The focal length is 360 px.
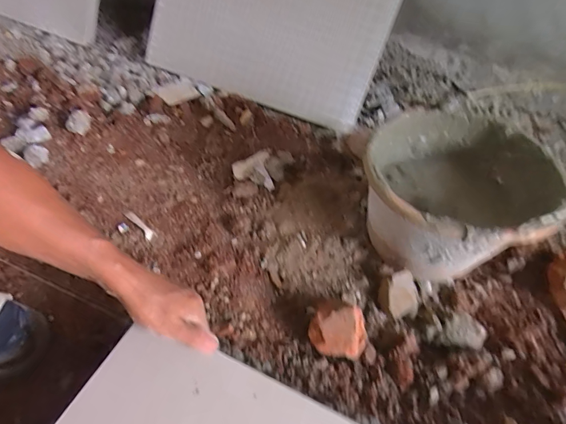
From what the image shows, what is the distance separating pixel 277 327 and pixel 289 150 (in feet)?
1.41

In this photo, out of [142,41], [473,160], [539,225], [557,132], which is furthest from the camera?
[142,41]

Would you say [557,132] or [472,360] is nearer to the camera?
[472,360]

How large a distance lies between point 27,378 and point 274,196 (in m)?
0.45

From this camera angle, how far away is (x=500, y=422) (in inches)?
18.57

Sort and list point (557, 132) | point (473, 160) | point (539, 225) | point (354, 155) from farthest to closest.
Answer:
point (557, 132) > point (354, 155) > point (473, 160) > point (539, 225)

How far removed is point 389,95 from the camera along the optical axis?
98.3 centimetres

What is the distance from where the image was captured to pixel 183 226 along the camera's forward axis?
0.65 metres

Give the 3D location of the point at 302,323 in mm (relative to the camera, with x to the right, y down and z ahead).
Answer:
(30, 168, 541)

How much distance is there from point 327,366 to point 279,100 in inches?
27.21

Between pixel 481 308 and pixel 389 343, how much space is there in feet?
0.59

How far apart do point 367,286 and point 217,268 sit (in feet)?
0.81

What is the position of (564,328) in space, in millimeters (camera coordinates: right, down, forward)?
(445, 184, 569)

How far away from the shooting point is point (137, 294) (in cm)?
37.5

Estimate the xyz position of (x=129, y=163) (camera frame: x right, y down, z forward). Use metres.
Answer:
(-0.310, -0.099, 0.728)

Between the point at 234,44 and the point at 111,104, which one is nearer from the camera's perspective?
the point at 111,104

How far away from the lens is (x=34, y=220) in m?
0.34

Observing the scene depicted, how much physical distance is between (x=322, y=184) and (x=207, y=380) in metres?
0.43

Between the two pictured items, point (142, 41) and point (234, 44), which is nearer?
point (234, 44)

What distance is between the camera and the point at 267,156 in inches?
28.97

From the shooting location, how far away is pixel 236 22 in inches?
38.17

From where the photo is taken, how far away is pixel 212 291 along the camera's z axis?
56.1cm

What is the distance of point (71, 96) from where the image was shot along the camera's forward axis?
2.807ft
